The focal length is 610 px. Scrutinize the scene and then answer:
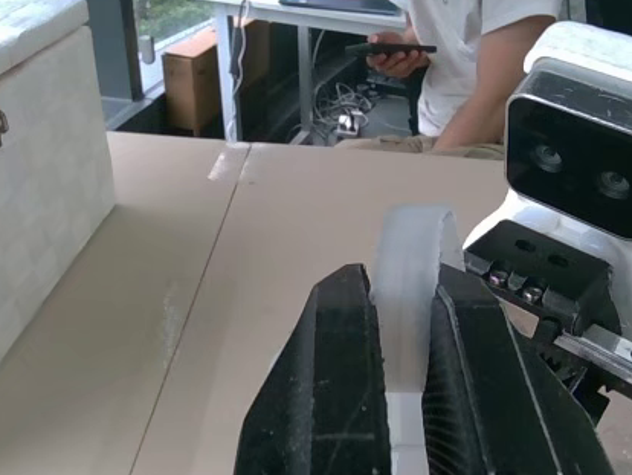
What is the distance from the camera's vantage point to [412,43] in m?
1.039

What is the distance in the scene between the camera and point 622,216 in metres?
0.149

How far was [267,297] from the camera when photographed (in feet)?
1.535

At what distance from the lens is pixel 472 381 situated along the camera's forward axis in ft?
0.213

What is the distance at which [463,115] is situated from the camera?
1.009 meters

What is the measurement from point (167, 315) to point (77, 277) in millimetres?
88

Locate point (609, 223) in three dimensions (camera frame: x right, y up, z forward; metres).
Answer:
(0.076, 0.004, 0.153)

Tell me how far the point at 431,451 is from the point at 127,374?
1.172ft

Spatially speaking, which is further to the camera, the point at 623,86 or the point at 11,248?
the point at 11,248

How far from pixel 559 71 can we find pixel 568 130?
0.047 ft

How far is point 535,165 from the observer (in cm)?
15.8

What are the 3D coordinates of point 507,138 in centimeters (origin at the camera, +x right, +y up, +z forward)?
(5.0, 2.6, 15.7)

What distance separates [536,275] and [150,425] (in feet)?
0.912

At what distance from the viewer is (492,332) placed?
0.238 ft

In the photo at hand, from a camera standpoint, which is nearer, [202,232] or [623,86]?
[623,86]

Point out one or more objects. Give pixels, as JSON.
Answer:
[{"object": "plunger ring", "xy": [408, 281]}]

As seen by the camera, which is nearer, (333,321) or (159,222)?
(333,321)

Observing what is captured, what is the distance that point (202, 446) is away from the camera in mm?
352
